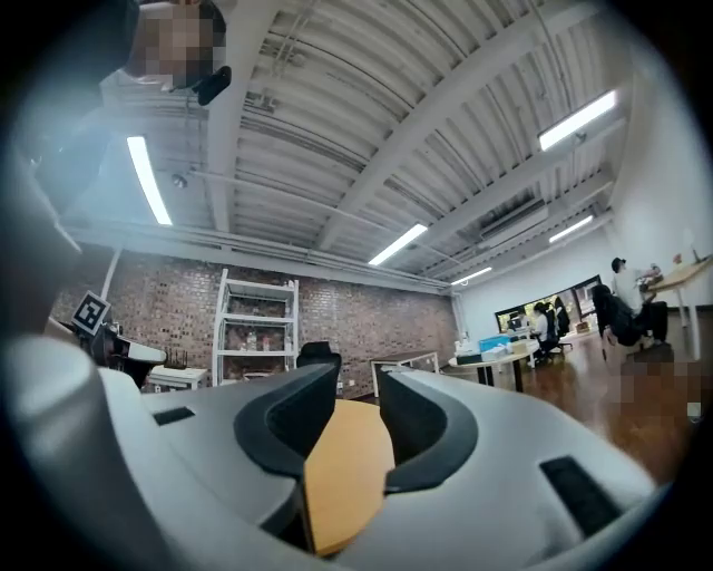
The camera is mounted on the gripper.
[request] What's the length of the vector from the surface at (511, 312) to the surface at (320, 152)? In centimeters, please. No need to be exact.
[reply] Around 555 cm
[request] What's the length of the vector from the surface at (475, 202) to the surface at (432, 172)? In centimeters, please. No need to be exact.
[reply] Around 92 cm
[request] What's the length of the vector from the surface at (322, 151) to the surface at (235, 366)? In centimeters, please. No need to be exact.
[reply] Around 284 cm
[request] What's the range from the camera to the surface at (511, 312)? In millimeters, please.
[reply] Around 3672 mm
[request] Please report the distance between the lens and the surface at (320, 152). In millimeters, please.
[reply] Around 1495 mm
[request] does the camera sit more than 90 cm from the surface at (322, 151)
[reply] Yep
